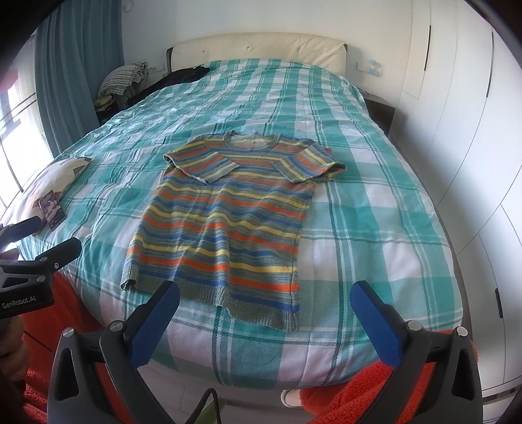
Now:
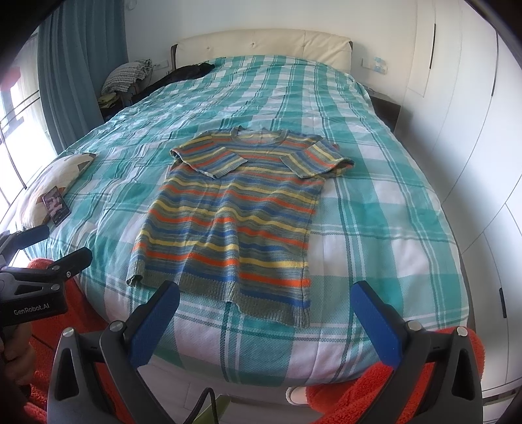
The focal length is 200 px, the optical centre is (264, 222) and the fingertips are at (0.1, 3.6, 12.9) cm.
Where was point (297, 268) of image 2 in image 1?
[286, 273]
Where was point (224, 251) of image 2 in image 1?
[215, 257]
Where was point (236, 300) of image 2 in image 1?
[226, 305]
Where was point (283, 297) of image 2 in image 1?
[273, 301]
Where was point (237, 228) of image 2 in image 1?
[228, 234]
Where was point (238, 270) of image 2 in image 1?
[229, 275]
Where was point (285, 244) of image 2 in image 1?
[275, 249]
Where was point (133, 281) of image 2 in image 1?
[127, 285]
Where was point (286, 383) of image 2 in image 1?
[278, 385]
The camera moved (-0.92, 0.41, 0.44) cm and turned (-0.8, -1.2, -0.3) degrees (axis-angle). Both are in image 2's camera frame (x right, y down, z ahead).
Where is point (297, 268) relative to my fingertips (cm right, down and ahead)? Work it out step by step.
Same point in image 1: (286, 273)
Lens distortion: small
Corrected for the turn = (286, 273) rotated by (0.8, 1.2, 0.3) degrees = (290, 270)
Parallax in x = 290 - 297 = -7 px, too small to triangulate
Estimated depth ≈ 26.8 cm
Right of the camera ≈ 4.6 cm
Down from the camera ≈ 6.4 cm
Offset = (right, down, depth) - fingertips = (4.6, 6.4, 26.8) - (0.1, 3.6, 12.9) = (4.5, 2.8, 13.9) cm
Would the fingertips close on that exact spot? no
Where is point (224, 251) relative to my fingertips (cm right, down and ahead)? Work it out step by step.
Same point in image 1: (215, 257)
Lens distortion: small
Corrected for the turn = (215, 257) rotated by (0.8, 1.2, 0.3) degrees = (219, 254)
Parallax in x = 219 - 224 = -5 px, too small to triangulate
Estimated depth ≈ 30.0 cm
Right of the camera ≈ -6.1 cm
Down from the camera ≈ 4.5 cm
Offset = (right, down, depth) - fingertips = (-6.1, 4.5, 30.0) - (0.1, 3.6, 12.9) = (-6.2, 0.9, 17.1) cm
Would the fingertips close on that exact spot? no
